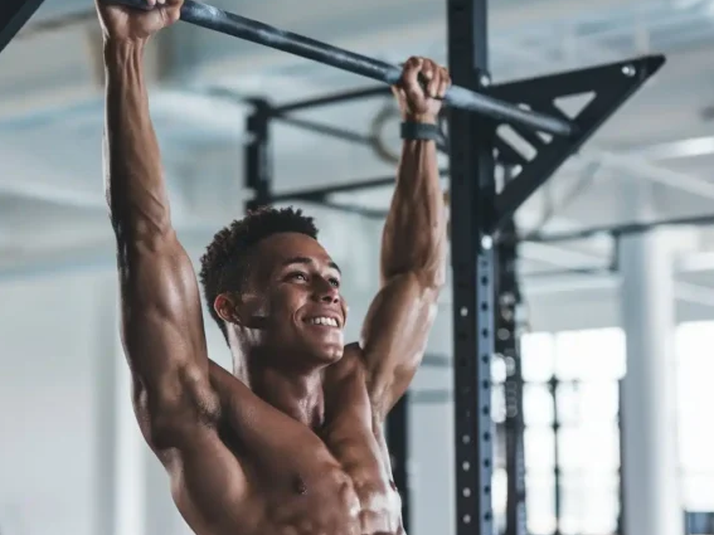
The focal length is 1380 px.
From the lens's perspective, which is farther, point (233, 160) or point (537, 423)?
point (537, 423)

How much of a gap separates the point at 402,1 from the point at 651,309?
14.7 ft

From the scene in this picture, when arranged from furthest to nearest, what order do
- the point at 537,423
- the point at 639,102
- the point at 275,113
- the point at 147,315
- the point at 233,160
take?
the point at 537,423 → the point at 233,160 → the point at 639,102 → the point at 275,113 → the point at 147,315

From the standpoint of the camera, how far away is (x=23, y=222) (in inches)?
424

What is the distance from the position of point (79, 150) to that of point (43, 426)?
4219 mm

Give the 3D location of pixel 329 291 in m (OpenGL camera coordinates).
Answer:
(-0.05, -0.05, -2.74)

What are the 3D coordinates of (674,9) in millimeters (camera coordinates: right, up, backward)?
(1152, 937, -5041)

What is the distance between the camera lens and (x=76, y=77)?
617 centimetres

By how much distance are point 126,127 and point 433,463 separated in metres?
7.99

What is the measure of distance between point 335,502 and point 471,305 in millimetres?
856

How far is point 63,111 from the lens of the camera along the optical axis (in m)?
6.41

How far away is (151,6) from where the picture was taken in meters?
2.40

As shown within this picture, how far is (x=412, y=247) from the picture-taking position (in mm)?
3173

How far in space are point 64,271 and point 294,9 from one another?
530 cm

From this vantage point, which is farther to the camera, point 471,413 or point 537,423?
point 537,423

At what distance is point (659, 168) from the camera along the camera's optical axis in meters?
8.50

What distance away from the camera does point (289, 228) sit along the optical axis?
9.31 feet

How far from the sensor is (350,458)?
2.73 metres

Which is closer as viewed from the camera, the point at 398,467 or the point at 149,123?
the point at 149,123

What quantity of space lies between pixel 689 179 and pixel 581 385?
5487mm

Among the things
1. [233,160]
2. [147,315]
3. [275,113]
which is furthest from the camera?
[233,160]

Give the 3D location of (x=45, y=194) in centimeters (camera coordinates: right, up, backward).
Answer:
(-195, 46, -865)

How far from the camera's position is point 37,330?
1231 centimetres
